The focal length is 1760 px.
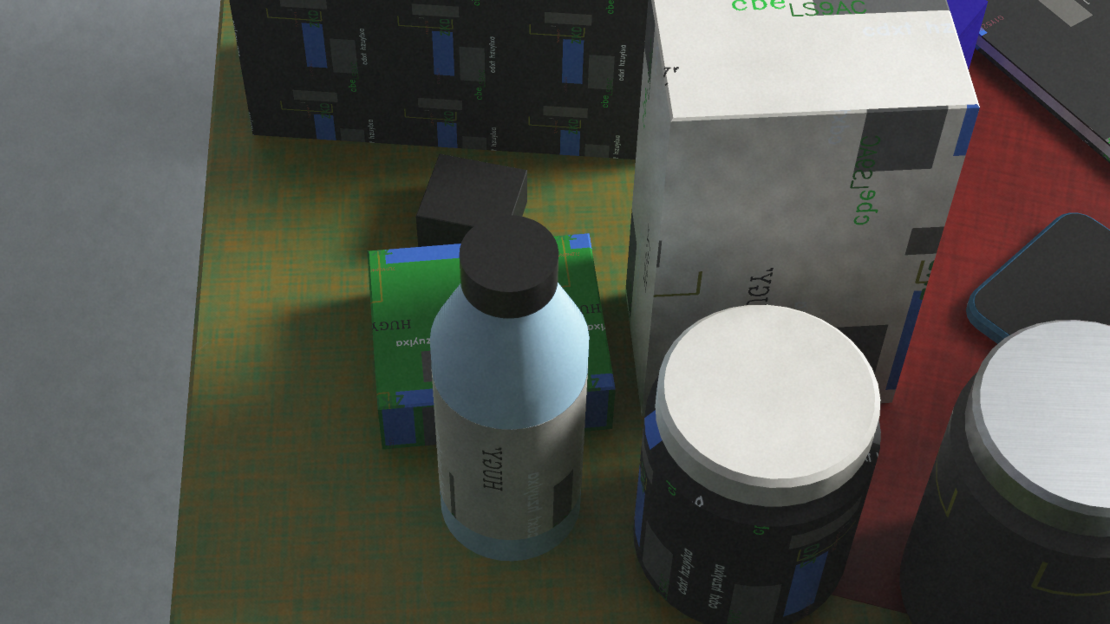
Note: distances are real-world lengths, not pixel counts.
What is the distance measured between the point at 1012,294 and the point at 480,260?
26.2 centimetres

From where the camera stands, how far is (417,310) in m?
0.660

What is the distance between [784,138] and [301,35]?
23.8cm

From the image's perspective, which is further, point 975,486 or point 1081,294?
point 1081,294

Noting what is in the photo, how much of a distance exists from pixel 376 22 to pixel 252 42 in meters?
0.053

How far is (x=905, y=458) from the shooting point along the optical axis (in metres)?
0.656

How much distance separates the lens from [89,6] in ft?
5.700

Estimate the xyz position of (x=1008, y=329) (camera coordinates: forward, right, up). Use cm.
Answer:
(68.3, 17.6, -0.7)

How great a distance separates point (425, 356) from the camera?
0.647 metres

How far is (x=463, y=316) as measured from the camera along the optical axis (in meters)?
0.542

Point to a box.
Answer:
(794,167)

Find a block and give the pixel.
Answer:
[467,198]

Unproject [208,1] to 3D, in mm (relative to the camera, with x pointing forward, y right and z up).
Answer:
(1745, -344, 309)

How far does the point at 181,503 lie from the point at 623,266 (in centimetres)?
19.9

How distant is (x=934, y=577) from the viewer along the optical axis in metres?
0.578

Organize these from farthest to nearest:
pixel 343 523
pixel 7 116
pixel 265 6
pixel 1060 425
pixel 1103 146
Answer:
pixel 7 116 → pixel 1103 146 → pixel 265 6 → pixel 343 523 → pixel 1060 425

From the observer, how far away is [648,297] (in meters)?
0.622

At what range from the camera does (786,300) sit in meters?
0.613

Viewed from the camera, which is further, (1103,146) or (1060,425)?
(1103,146)
